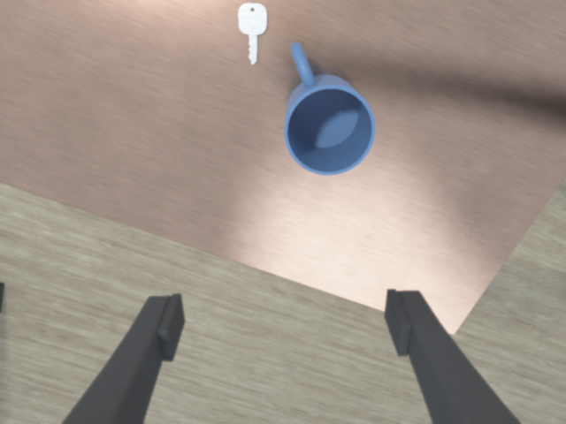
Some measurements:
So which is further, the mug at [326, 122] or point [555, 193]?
Probably point [555, 193].

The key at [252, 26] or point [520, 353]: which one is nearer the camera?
The key at [252, 26], I think.

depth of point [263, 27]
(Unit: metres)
Depth: 0.381m.

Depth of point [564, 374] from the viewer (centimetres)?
It's roughly 170.3cm from the lens.

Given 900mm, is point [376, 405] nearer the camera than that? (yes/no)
no

